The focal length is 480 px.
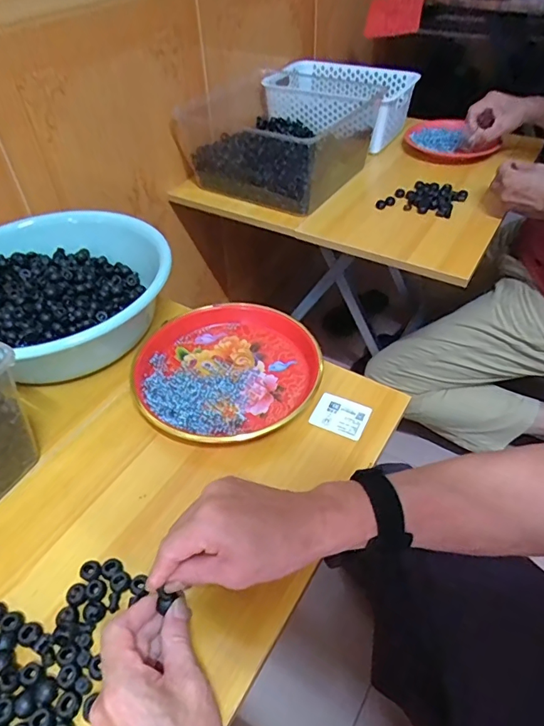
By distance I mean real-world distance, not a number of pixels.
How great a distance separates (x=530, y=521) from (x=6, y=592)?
43.3cm

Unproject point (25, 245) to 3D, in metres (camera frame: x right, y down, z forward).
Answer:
(-0.332, -0.158, 0.647)

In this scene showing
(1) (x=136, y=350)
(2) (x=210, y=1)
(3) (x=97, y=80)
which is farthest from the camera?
(2) (x=210, y=1)

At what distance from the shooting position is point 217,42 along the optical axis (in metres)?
0.82

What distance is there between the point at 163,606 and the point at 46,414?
0.913 ft

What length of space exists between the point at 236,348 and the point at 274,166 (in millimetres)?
426

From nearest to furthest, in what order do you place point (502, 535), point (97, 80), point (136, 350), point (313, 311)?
point (502, 535), point (136, 350), point (97, 80), point (313, 311)

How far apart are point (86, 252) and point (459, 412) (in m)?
0.71

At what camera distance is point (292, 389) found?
0.56m

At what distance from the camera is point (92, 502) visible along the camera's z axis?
1.541 ft

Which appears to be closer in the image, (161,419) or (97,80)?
(161,419)

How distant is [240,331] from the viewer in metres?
0.63

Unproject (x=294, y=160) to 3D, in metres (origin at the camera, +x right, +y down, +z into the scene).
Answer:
(0.041, -0.365, 0.866)

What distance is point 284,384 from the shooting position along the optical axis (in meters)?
0.57

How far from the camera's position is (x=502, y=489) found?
364 mm

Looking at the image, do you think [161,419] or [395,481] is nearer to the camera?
[395,481]

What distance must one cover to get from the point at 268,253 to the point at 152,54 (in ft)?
1.47

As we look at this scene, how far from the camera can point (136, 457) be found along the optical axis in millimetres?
502

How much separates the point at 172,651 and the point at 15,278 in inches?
19.17

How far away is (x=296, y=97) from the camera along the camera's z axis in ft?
3.04

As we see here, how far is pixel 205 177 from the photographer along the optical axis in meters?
0.87

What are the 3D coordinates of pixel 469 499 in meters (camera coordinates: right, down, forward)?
(0.149, 0.103, 0.362)
